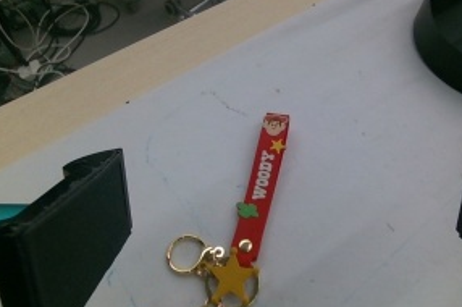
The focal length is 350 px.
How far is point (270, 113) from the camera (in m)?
0.252
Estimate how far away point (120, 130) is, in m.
0.259
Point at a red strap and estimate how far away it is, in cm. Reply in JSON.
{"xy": [254, 207], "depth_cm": 21.7}
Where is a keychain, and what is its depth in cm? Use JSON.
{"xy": [223, 267], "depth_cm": 19.5}
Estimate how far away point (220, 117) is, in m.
0.265
